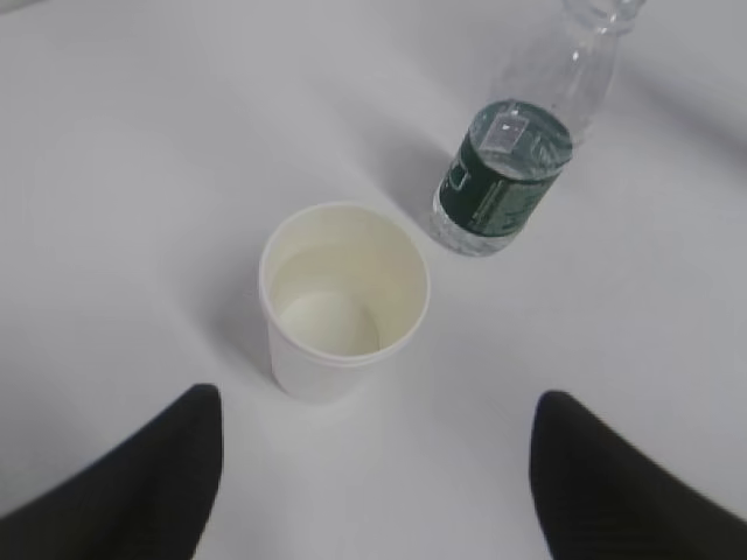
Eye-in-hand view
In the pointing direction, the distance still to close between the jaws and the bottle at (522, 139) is 0.197 meters.
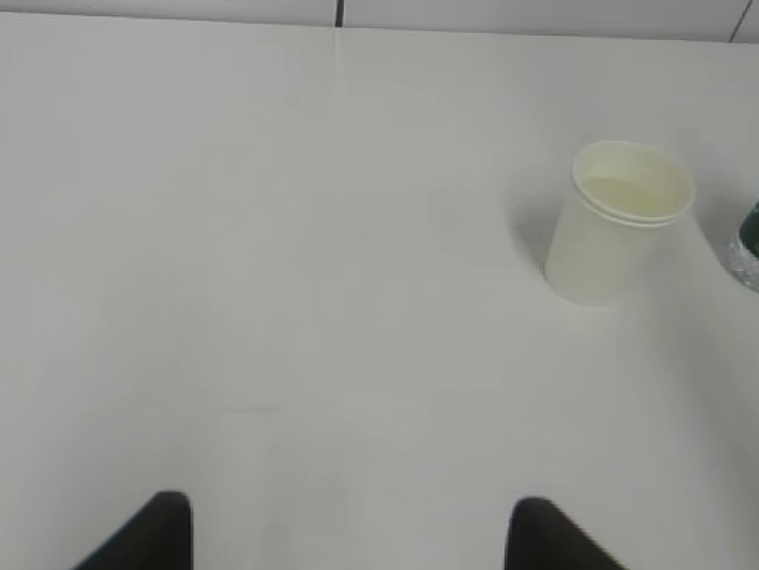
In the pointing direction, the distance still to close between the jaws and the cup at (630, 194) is 0.356 meters.
